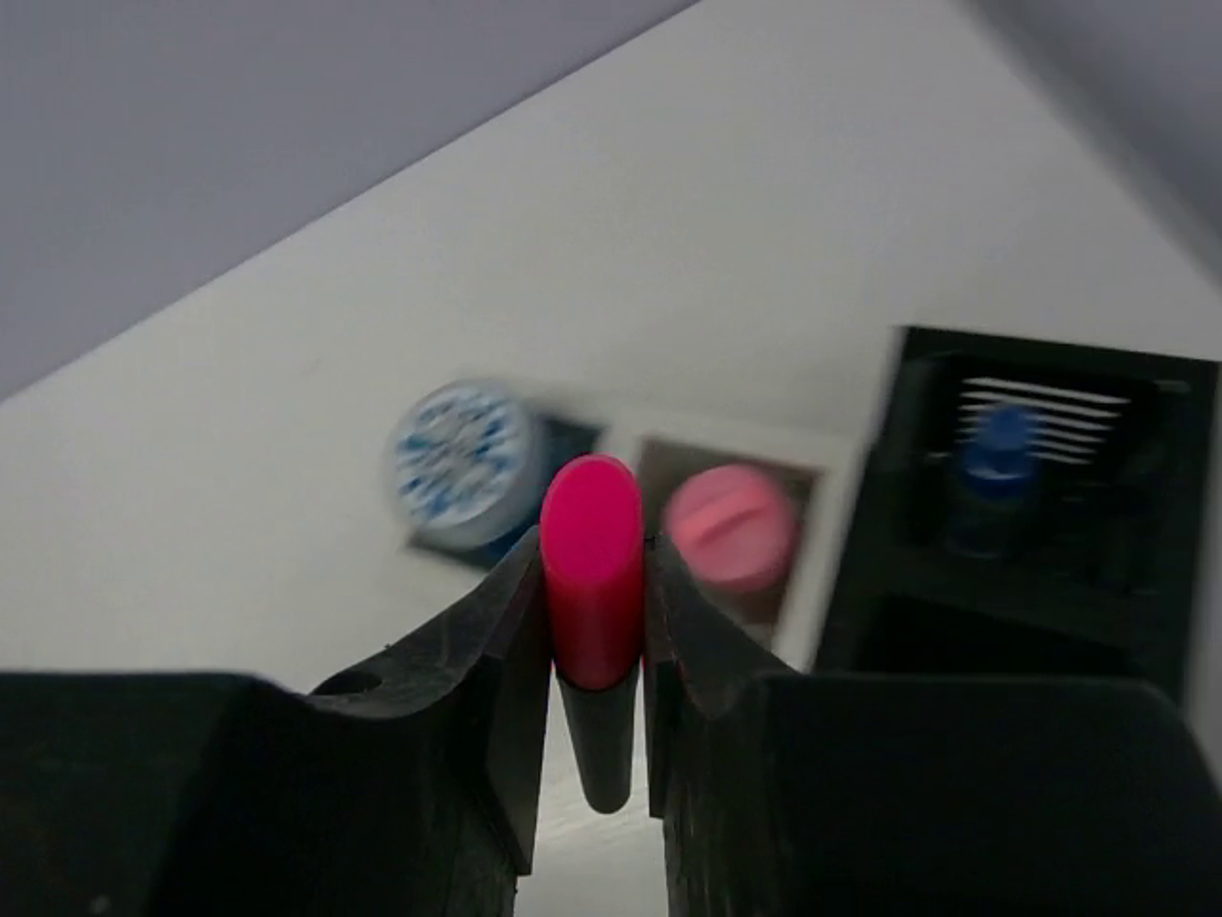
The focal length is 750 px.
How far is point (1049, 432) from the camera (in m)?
0.307
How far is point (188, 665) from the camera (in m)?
0.499
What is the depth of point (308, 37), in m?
0.514
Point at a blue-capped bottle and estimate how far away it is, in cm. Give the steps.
Pixel: (995, 472)
Edge pixels: (949, 478), (1038, 483)
Size in pixels = sqrt((1038 - 949)^2 + (483 - 478)^2) = 89 px
True size ≈ 3.0 cm
Distance from the camera = focal length * true size / size in pixels = 750 * 3.0 / 89 = 25.3 cm
